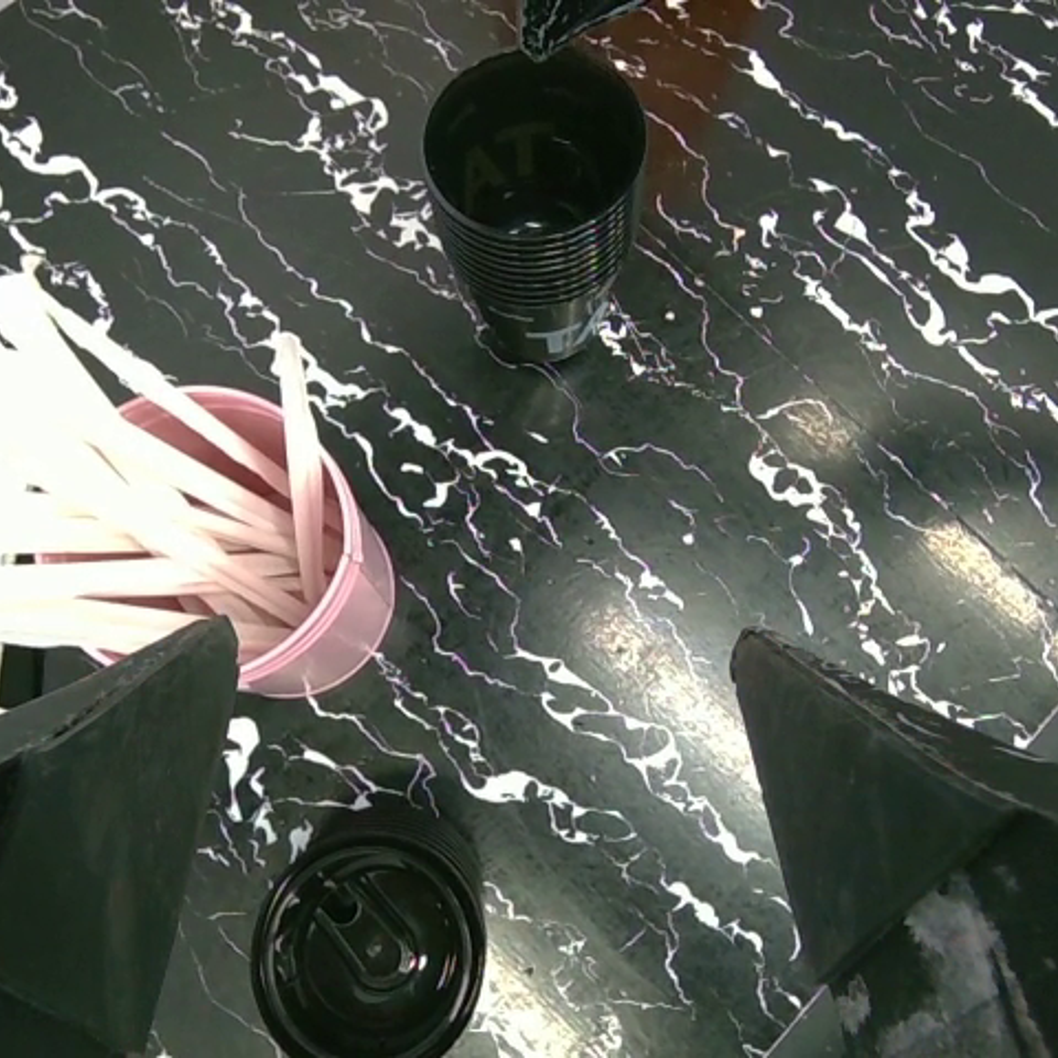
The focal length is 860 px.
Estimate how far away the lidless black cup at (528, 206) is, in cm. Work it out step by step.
Real size: about 8.3 cm
Edges: (433, 206), (638, 206)
Size in the image = 638 - 433 = 205 px
Distance from the camera = focal length * real size / size in the image = 860 * 8.3 / 205 = 34.8 cm
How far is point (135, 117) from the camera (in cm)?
49.5
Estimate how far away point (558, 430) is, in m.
0.463
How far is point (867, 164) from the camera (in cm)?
50.1
